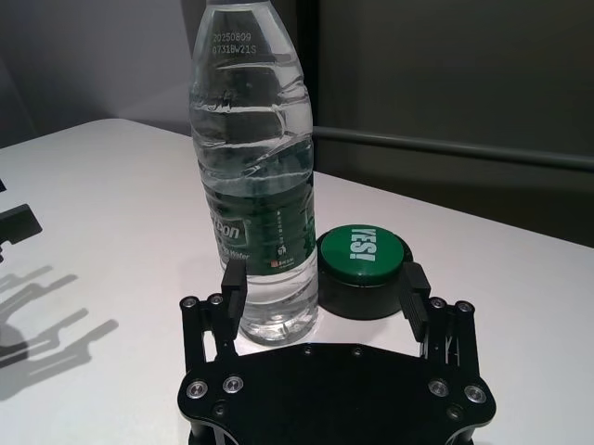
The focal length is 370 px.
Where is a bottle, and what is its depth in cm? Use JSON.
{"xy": [251, 108], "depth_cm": 16.4}
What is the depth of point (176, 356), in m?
0.248
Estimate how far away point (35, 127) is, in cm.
83.5
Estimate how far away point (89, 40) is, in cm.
61.1
